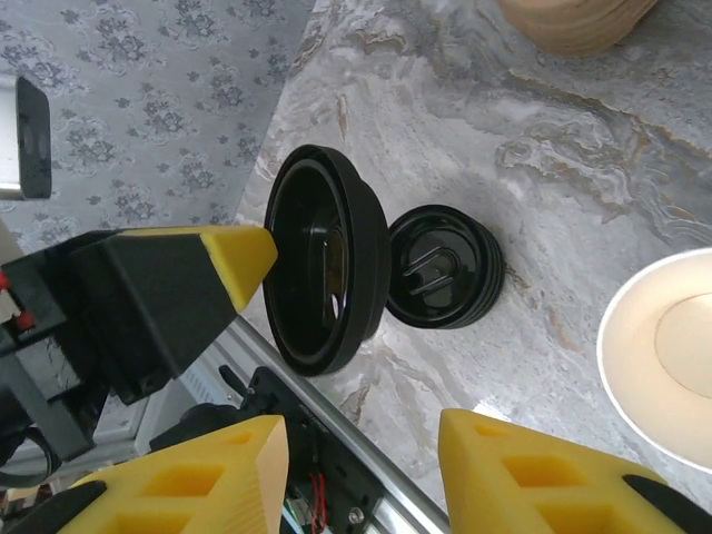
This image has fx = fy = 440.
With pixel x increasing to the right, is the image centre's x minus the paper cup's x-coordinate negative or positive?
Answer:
negative
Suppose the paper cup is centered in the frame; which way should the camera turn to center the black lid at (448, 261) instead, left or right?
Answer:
left
